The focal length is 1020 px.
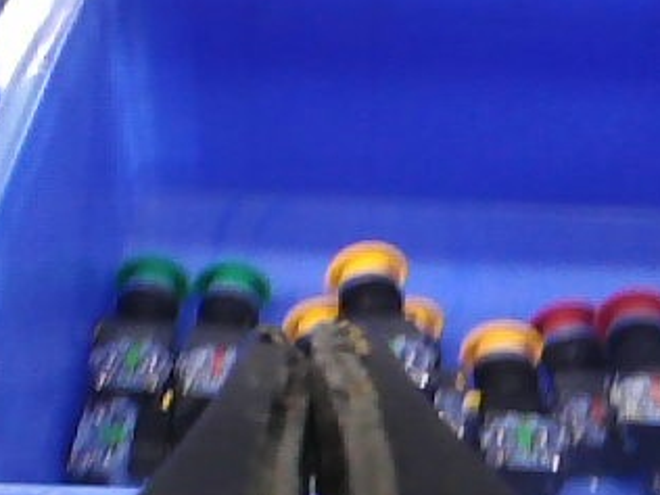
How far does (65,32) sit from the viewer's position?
0.417 m

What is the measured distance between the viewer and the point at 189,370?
1.500ft

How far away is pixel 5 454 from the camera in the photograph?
35.2cm

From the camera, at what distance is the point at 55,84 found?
398 millimetres

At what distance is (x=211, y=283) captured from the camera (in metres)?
0.496

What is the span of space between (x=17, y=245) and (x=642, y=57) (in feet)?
1.073

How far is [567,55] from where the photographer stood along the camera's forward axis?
0.519m

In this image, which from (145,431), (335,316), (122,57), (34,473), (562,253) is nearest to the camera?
(34,473)

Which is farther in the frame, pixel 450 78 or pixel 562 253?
pixel 562 253

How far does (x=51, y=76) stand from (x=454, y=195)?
0.860 ft

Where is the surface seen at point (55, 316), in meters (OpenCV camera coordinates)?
(-0.110, 0.027, 0.413)

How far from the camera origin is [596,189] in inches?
22.78

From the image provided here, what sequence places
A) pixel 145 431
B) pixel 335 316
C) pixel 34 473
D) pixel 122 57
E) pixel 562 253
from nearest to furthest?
pixel 34 473, pixel 145 431, pixel 335 316, pixel 122 57, pixel 562 253

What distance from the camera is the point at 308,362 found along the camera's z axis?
0.376ft

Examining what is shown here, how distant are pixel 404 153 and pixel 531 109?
0.073 m

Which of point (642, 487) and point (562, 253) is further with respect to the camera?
point (562, 253)

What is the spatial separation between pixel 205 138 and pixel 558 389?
229 millimetres

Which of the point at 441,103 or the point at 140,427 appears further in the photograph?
the point at 441,103

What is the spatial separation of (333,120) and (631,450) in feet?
0.740

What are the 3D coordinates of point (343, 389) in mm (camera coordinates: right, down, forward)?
(1, 14, 104)

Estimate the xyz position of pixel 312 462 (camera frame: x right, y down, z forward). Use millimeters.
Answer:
(-2, 23, 112)

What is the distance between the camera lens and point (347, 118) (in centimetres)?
54.7

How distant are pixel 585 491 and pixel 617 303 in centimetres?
8.4
